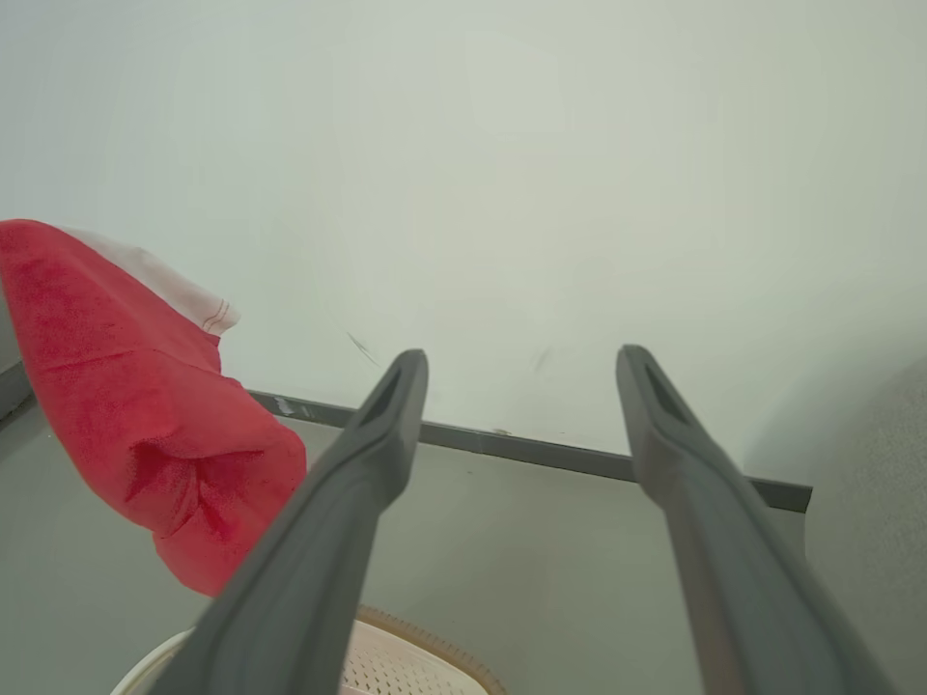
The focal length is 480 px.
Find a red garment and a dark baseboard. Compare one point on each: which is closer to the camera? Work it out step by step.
Red garment: pixel (163, 476), depth ≈ 22.1 cm
Dark baseboard: pixel (786, 495), depth ≈ 53.9 cm
Depths: 22.1 < 53.9
Closer: red garment
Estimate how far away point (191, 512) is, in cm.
23.6
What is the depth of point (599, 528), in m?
0.572
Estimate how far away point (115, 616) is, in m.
0.543
